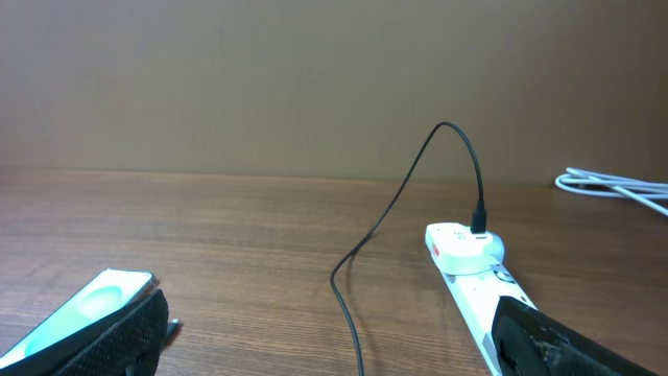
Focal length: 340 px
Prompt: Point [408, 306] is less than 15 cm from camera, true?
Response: No.

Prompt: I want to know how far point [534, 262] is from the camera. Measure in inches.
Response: About 15.9 in from the camera.

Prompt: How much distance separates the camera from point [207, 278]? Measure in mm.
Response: 388 mm.

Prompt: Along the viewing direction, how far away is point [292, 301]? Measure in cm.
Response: That's 35.2 cm.

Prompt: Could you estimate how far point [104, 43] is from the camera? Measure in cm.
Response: 59.9 cm.

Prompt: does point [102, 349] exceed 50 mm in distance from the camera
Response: Yes.

